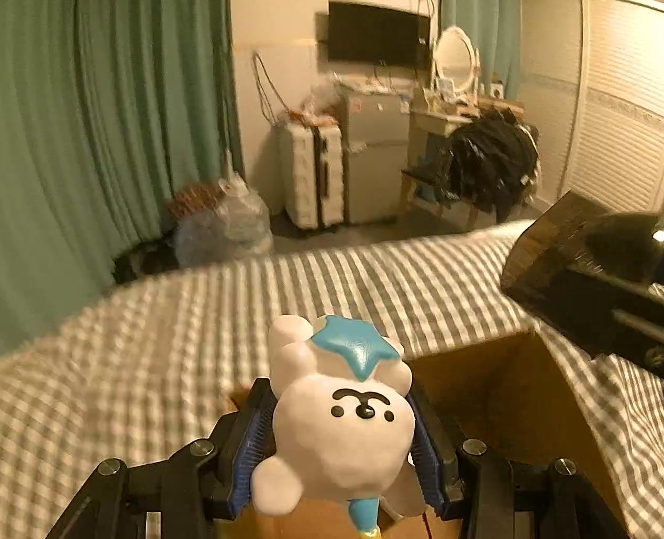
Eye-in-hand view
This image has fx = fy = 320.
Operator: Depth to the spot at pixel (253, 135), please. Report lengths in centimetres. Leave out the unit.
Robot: 181.1
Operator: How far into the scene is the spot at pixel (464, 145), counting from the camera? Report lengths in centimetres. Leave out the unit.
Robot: 112.8
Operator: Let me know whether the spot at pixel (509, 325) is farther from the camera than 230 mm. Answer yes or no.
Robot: Yes.
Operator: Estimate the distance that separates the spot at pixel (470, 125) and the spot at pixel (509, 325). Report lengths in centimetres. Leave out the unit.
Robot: 116.7
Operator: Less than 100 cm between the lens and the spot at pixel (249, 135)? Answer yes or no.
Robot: No.
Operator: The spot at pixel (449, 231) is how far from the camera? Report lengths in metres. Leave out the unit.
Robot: 1.815
